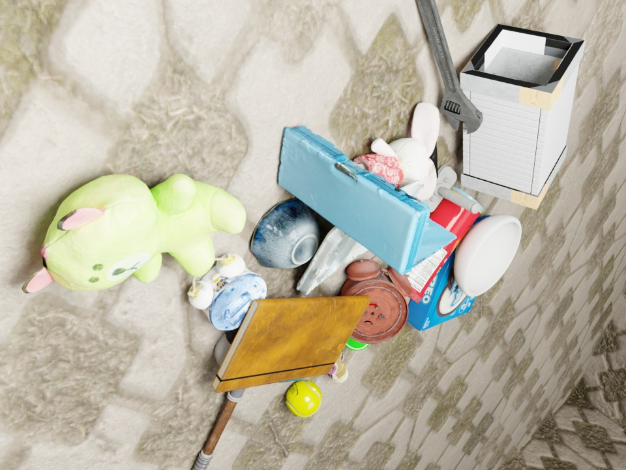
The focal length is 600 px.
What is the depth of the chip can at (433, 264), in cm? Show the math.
Edges: (475, 199), (408, 295)
Actual size across the line of sight ≈ 21.7 cm
Apparent size = sqrt((475 - 408)^2 + (295 - 199)^2) = 117 px
Depth = focal length * actual size / apparent size = 600 * 21.7 / 117 = 111.3 cm
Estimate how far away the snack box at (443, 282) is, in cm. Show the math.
Edges: (454, 254), (419, 331)
Actual size across the line of sight ≈ 18.2 cm
Apparent size = sqrt((454 - 419)^2 + (331 - 254)^2) = 85 px
Depth = focal length * actual size / apparent size = 600 * 18.2 / 85 = 128.5 cm
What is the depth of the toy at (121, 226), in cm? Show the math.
Edges: (42, 245), (246, 216)
Actual size across the line of sight ≈ 21.4 cm
Apparent size = sqrt((246 - 42)^2 + (245 - 216)^2) = 206 px
Depth = focal length * actual size / apparent size = 600 * 21.4 / 206 = 62.3 cm
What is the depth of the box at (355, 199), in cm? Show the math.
Edges: (284, 129), (444, 246)
Actual size across the line of sight ≈ 25.0 cm
Apparent size = sqrt((444 - 284)^2 + (246 - 129)^2) = 198 px
Depth = focal length * actual size / apparent size = 600 * 25.0 / 198 = 75.8 cm
